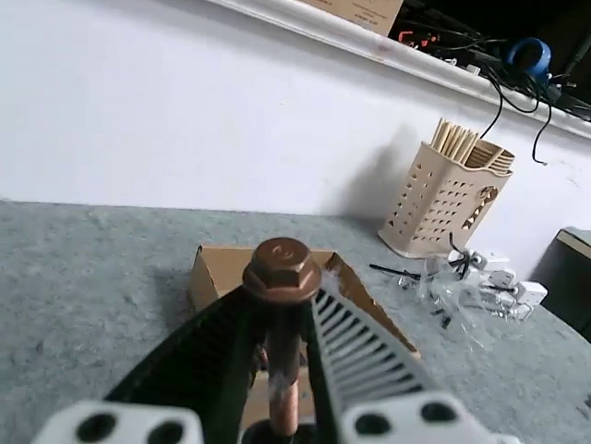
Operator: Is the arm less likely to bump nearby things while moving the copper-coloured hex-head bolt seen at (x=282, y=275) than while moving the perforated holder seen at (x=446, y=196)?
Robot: yes
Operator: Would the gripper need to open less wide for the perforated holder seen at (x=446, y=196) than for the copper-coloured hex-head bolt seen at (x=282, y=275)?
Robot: no
